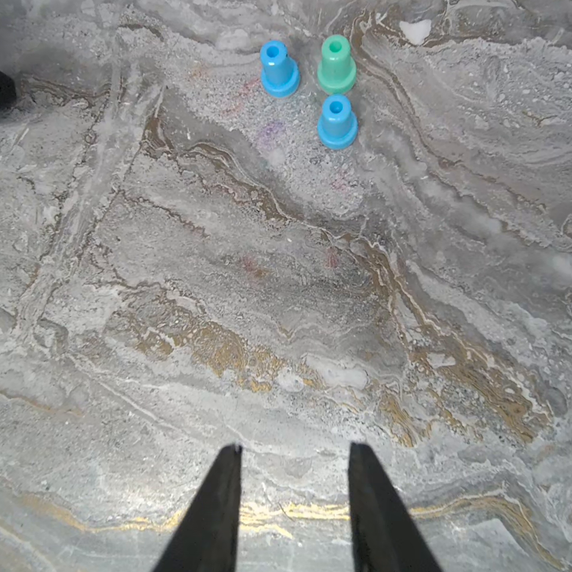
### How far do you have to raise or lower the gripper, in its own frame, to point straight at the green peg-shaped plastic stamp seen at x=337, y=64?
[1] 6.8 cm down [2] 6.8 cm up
2

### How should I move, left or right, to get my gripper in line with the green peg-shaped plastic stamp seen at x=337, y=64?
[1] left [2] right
2

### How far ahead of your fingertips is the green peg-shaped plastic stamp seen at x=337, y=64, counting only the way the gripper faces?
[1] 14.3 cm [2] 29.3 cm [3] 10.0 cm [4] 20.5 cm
4

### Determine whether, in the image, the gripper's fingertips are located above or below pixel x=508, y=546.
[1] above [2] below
1

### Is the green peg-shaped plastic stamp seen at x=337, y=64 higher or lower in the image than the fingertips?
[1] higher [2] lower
1

